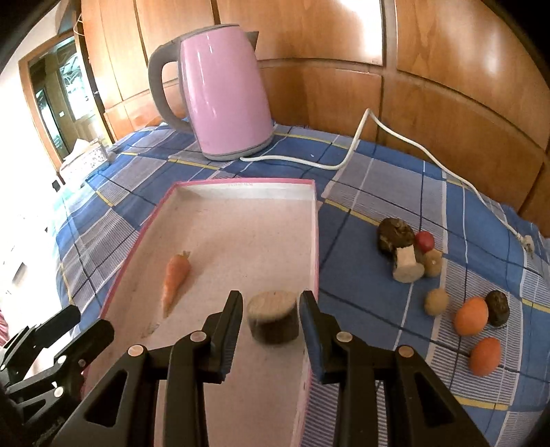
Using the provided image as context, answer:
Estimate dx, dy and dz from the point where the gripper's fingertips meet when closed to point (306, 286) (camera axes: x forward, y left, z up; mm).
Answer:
(49, -30, -3)

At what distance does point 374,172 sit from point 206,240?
25.9 cm

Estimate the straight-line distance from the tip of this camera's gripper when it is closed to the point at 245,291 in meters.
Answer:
0.06

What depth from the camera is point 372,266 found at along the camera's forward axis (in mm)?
191

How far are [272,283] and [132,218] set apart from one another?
9.79 inches

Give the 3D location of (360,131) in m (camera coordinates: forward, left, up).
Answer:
(0.244, -0.123, 0.148)

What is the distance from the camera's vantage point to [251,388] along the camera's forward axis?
0.13m

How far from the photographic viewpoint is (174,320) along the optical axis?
16.7 cm

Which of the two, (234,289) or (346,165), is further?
(346,165)

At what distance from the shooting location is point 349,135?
14.83 inches

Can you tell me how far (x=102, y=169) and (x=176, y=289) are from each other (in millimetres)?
599

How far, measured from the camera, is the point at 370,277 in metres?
0.18

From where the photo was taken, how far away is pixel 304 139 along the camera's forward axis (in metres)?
0.36

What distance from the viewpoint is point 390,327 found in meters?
0.15

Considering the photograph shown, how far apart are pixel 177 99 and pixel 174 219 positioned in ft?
1.91

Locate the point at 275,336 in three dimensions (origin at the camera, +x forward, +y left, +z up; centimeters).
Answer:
(13.8, -0.4, -6.8)

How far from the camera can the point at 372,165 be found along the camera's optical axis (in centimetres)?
29.7

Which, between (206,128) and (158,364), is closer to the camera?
(158,364)

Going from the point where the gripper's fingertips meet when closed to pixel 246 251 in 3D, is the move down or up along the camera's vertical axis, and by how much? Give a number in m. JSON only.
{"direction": "up", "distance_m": 0.025}

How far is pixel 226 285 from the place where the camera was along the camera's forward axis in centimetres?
18.7

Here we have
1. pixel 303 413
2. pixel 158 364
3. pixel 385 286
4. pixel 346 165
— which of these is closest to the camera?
pixel 158 364

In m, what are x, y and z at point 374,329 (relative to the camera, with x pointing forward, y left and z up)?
(0.152, -0.088, -0.075)

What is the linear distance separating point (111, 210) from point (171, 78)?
51.1 centimetres

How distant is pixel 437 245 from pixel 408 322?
11.1 centimetres

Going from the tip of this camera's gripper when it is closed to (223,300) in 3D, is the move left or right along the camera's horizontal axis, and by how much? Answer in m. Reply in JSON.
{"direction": "left", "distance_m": 0.043}

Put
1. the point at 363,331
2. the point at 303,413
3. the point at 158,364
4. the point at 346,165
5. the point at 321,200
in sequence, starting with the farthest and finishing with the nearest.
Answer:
the point at 346,165 > the point at 321,200 > the point at 363,331 > the point at 303,413 > the point at 158,364
